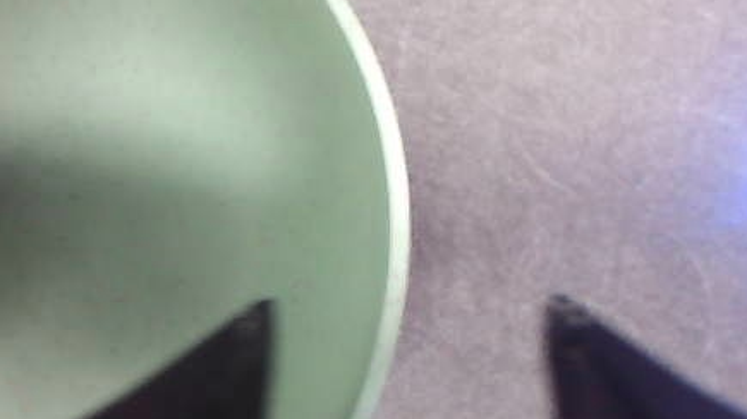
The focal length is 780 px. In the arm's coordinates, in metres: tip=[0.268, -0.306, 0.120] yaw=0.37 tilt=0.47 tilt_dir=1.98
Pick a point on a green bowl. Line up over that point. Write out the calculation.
Green bowl: at (126, 131)
Spot straight below the gripper: (413, 315)
Error right in the picture ≈ -0.081 m
Error up in the picture ≈ 0.045 m
Picture right, in the arm's axes = (cos(yaw), sin(yaw)) = (cos(0.37), sin(0.37)) = (0.932, 0.362)
Picture up, in the arm's axes = (-sin(yaw), cos(yaw)) = (-0.362, 0.932)
Move = error right * picture right + error up * picture up = -0.081 * (0.932, 0.362) + 0.045 * (-0.362, 0.932) = (-0.092, 0.013) m
Goal = tip + move = (0.268, -0.306) + (-0.092, 0.013) = (0.176, -0.293) m
Distance to move = sqrt((-0.092)^2 + 0.013^2) = 0.093 m
Lined up already (within 0.02 m)? 0.093 >= 0.02, so no
